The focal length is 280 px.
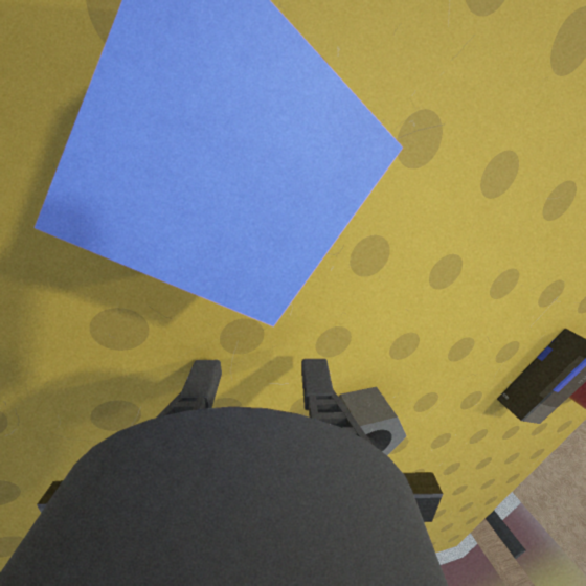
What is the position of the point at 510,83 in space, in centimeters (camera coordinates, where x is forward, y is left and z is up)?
(9.7, -7.4, 7.2)

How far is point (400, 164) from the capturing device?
100mm

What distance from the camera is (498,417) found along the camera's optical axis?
0.227m

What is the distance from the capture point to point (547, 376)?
0.188 m

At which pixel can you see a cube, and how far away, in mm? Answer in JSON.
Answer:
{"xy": [216, 153], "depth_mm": 44}

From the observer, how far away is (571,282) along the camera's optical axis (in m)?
0.165

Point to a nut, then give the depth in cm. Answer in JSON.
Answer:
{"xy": [375, 418], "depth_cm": 14.1}

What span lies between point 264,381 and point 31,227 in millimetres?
99

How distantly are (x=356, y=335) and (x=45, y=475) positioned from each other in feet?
0.485

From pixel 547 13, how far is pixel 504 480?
403 mm

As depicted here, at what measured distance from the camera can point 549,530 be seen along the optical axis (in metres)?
0.468

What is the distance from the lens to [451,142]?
10.1cm

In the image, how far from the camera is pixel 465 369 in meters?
0.178

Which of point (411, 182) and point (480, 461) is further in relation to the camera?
point (480, 461)

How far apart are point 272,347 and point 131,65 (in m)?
0.103

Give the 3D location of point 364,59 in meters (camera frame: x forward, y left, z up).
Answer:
(0.081, -0.020, 0.067)

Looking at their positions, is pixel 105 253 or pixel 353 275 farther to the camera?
pixel 353 275

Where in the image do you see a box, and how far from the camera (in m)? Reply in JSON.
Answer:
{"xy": [547, 379], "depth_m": 0.188}

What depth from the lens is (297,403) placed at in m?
0.146

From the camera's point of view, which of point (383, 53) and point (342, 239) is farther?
point (342, 239)
